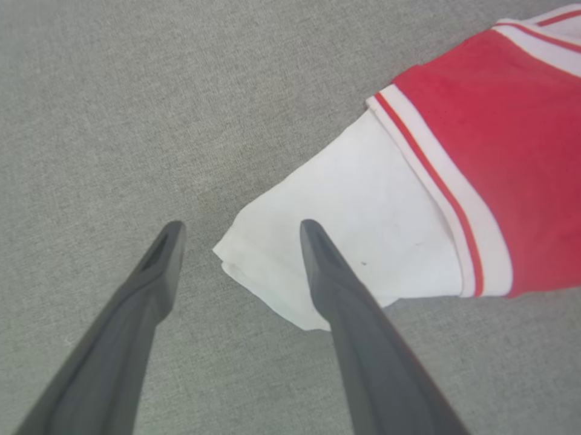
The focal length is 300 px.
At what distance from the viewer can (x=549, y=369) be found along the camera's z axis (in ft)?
0.580

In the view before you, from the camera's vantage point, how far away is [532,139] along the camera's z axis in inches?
6.19

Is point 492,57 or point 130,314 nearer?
point 130,314

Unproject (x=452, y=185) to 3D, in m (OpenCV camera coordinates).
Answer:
(0.080, -0.016, 0.157)

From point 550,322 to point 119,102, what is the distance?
28.6 cm

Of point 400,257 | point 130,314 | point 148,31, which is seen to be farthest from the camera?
point 148,31

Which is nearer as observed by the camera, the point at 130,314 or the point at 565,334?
the point at 130,314

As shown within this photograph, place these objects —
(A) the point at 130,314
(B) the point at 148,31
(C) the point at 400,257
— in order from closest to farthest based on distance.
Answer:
(A) the point at 130,314
(C) the point at 400,257
(B) the point at 148,31

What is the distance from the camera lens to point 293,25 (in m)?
0.187

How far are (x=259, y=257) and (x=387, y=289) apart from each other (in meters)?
0.067

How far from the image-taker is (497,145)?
0.519ft

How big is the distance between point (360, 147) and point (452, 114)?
1.93 inches

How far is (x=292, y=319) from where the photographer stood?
0.162 meters

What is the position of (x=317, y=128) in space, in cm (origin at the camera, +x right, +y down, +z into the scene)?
(1.6, -5.3, 17.8)

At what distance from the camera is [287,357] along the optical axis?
165 millimetres

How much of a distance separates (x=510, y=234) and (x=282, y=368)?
13.0 cm

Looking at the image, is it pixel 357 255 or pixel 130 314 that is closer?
pixel 130 314

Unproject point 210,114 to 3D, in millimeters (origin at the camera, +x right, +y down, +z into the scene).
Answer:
(-49, -64, 177)

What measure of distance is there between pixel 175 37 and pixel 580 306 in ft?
0.962

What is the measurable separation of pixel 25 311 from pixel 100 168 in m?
0.099

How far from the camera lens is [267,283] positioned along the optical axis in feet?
0.530

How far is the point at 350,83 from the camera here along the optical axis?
0.598 ft

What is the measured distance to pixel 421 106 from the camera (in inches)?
6.50
